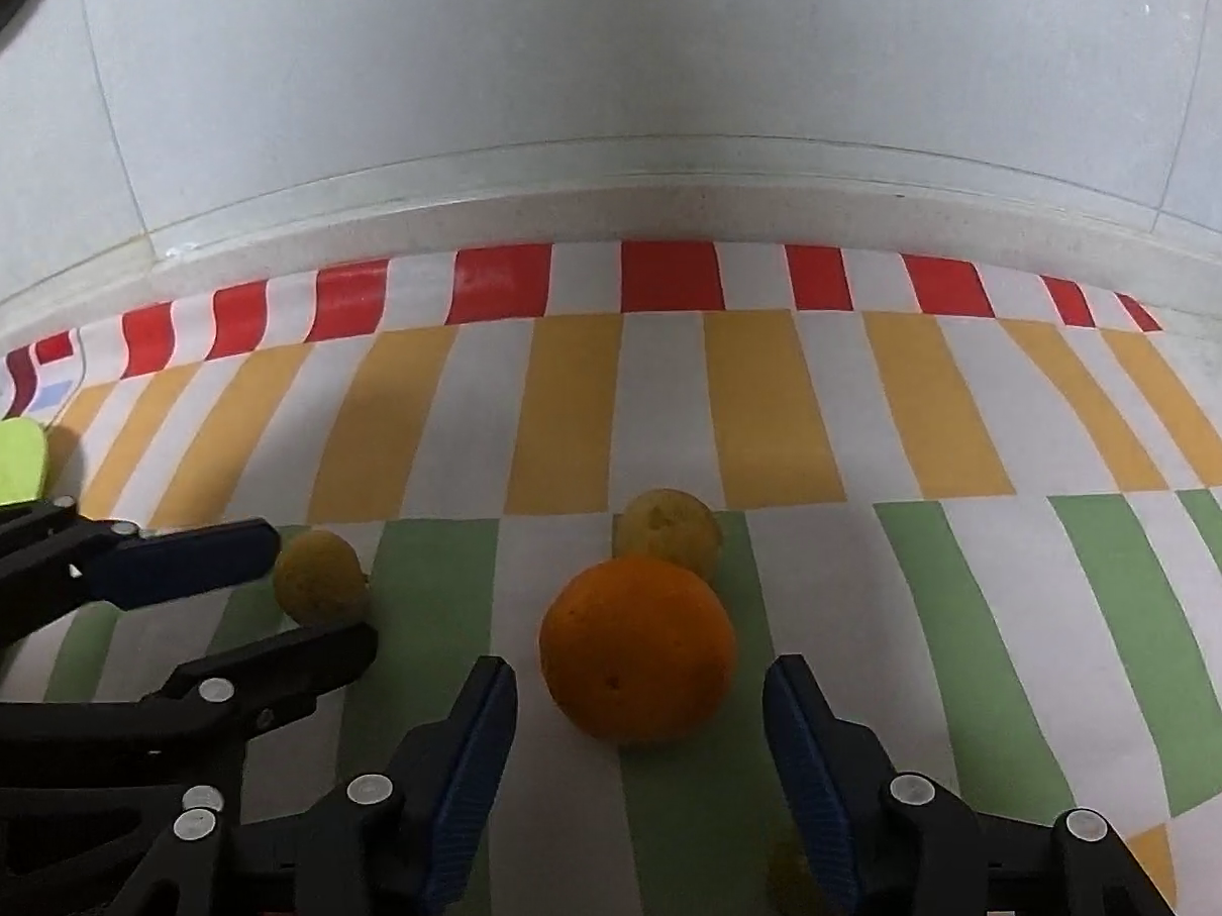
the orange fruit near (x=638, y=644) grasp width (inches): 1.5
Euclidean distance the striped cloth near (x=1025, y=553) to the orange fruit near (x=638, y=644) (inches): 5.1
